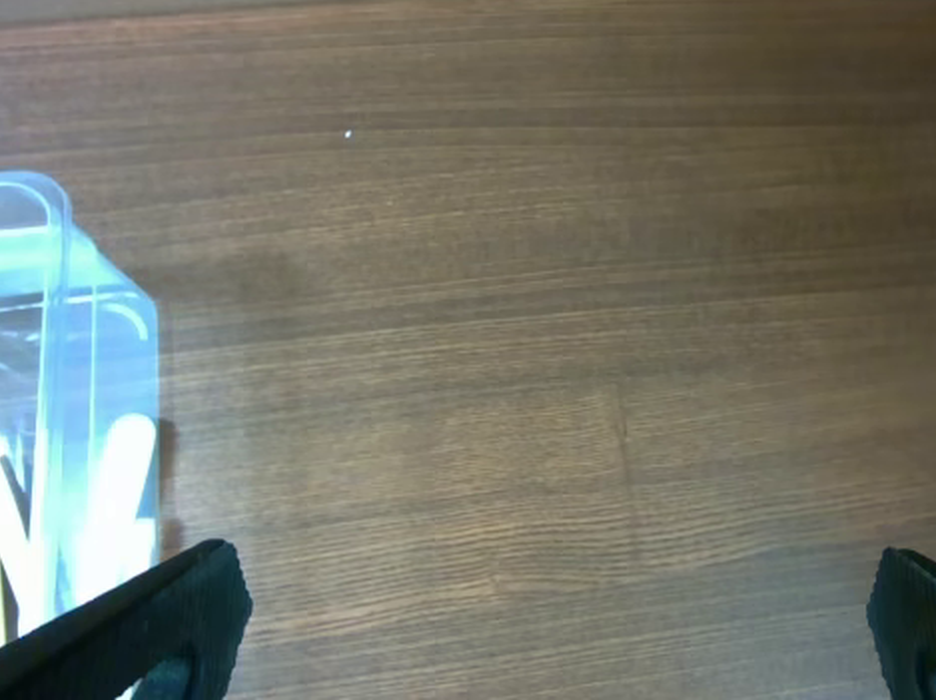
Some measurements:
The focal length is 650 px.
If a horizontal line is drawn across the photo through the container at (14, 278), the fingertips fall below it.
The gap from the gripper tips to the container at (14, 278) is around 36.0 centimetres.
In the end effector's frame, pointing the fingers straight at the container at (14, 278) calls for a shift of 27.4 centimetres left and 3.5 centimetres down.
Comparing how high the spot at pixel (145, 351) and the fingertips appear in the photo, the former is higher.
